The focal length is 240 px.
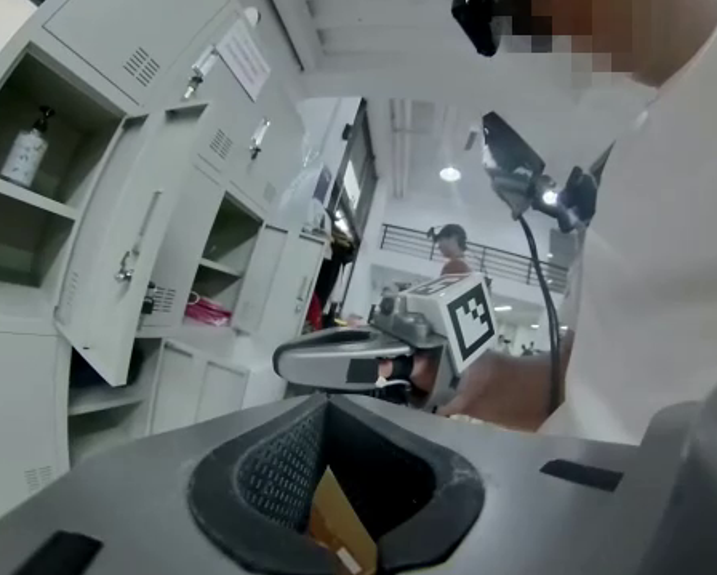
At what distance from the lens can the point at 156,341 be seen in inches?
21.33

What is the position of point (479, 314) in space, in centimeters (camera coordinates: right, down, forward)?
(10.6, 2.4, 20.6)

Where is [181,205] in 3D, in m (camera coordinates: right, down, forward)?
(-0.433, -0.204, 0.484)

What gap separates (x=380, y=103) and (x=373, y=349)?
515.4cm

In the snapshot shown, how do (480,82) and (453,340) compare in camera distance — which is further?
(480,82)

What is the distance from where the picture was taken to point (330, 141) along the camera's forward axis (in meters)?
2.258

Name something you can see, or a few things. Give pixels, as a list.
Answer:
- open door [125,255]

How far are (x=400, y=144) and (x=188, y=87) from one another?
5.585 m

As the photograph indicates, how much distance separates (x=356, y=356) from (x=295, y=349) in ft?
0.152

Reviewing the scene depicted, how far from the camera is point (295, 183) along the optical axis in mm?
1068

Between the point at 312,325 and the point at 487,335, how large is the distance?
1.312m

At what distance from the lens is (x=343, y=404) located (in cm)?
9.8

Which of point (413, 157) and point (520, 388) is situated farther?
point (413, 157)

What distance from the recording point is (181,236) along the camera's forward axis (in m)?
0.511

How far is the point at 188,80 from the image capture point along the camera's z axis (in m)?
0.371

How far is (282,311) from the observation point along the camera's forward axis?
2.883ft

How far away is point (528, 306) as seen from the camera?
5625mm

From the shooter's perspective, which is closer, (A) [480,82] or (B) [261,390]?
(B) [261,390]
